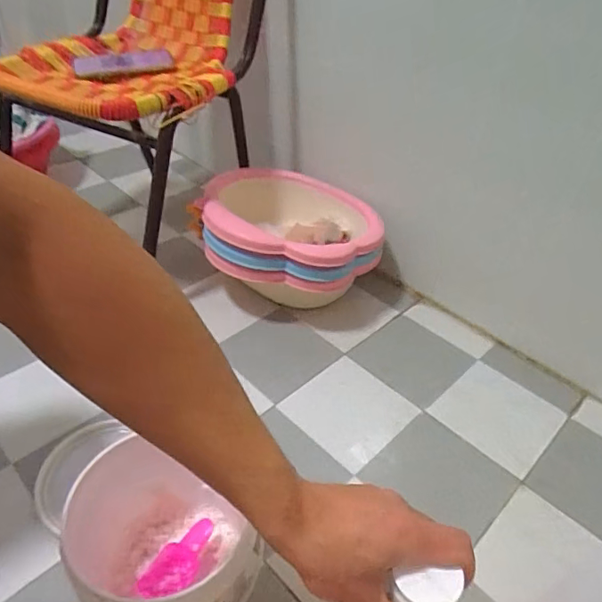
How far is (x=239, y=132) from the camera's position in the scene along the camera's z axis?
1068mm

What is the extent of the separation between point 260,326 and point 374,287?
0.746ft

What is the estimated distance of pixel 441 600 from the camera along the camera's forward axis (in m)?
0.333

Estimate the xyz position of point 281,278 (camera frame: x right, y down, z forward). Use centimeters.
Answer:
(-3.0, -3.6, 78.8)

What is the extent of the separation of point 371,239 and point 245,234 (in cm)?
20.1

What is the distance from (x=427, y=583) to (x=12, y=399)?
2.015 ft

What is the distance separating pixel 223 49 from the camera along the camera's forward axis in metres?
0.825

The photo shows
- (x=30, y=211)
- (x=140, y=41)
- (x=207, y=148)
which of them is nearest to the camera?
(x=30, y=211)

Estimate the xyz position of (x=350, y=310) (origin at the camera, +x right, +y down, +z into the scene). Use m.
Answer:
(0.089, 0.017, 0.900)

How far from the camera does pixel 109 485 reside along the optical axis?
1.628 feet

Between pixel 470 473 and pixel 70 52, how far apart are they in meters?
0.903

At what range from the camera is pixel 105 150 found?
1.208 m

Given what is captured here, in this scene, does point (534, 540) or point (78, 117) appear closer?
point (534, 540)

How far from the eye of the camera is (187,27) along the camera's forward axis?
0.904 metres

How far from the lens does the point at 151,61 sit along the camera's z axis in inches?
34.36

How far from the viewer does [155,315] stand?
0.288 meters

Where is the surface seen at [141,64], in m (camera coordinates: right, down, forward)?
(-0.267, -0.395, 0.835)

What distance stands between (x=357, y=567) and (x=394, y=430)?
0.386 meters

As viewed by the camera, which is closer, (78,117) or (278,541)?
(278,541)

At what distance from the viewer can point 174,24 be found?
35.89 inches

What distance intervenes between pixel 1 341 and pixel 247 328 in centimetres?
38.6

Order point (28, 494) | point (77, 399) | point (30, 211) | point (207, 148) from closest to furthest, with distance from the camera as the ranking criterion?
point (30, 211)
point (28, 494)
point (77, 399)
point (207, 148)
